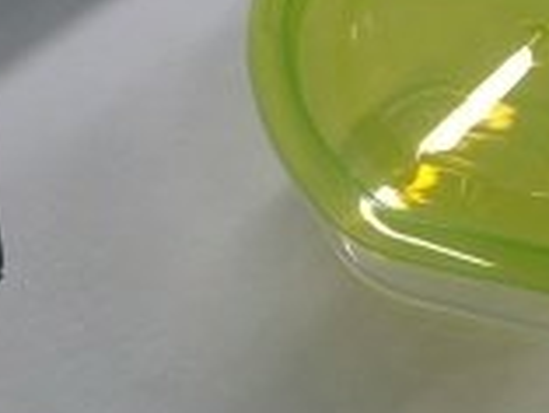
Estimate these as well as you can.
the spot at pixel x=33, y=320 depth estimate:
0.170 m.
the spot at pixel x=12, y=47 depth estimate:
0.213 m.
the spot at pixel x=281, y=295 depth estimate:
0.172 m.
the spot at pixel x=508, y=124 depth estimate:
0.172 m.
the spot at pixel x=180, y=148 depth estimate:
0.194 m.
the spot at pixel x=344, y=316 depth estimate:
0.169 m.
